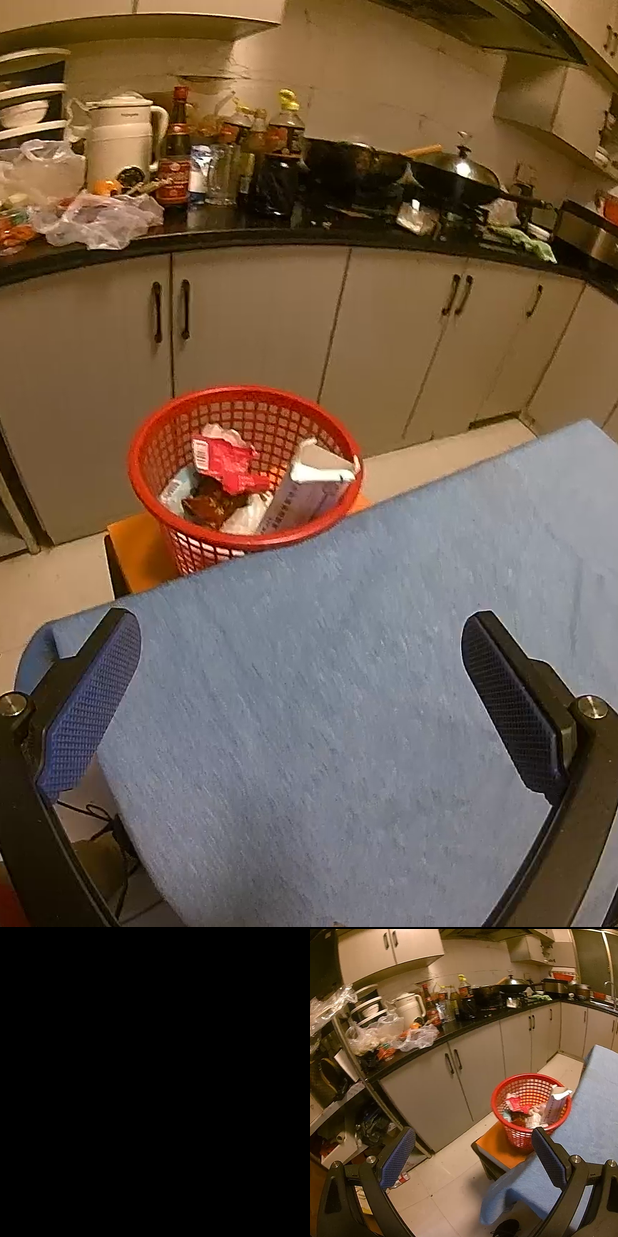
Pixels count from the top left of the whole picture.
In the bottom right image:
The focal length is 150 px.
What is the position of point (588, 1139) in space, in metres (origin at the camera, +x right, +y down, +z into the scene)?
(0.248, 0.114, 0.194)

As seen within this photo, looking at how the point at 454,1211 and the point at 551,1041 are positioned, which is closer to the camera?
the point at 454,1211

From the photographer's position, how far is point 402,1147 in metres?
0.086

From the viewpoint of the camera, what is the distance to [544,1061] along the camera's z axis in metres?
1.444

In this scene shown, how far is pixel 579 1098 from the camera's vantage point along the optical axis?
277 millimetres

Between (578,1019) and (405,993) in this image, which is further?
(578,1019)

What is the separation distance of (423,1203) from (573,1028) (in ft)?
7.239

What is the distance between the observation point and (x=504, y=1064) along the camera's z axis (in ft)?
3.401

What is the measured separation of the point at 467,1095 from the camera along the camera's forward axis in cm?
94.0

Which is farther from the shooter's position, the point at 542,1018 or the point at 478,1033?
the point at 542,1018

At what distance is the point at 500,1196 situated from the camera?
0.644 ft

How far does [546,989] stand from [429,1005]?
1452 mm

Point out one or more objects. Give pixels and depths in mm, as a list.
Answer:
- orange stool [498,1149]: 410 mm
- floor [446,1189]: 768 mm

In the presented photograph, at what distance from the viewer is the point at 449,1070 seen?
2.557ft

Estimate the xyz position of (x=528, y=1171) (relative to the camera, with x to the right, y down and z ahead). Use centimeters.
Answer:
(10.8, 15.0, 19.7)

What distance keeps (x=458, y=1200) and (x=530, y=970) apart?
259.8 cm

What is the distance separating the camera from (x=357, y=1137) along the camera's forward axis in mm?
633

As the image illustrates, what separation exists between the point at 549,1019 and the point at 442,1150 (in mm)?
1549
